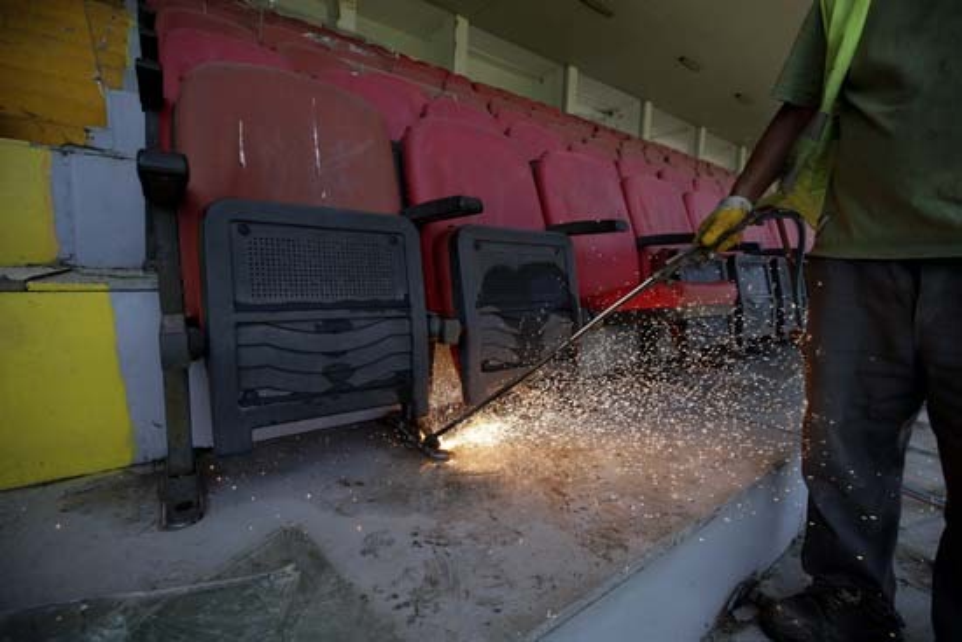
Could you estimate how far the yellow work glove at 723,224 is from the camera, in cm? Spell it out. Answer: one hundred four centimetres
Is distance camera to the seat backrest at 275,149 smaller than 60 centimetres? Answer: nope
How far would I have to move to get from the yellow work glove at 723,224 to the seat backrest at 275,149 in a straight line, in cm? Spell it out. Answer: ninety-four centimetres
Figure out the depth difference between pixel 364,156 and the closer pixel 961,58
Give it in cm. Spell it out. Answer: forty-seven centimetres
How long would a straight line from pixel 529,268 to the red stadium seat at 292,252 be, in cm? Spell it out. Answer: fifty-six centimetres
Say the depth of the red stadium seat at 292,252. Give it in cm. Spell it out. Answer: ninety-four centimetres
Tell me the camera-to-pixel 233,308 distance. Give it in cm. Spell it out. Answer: eighty-seven centimetres
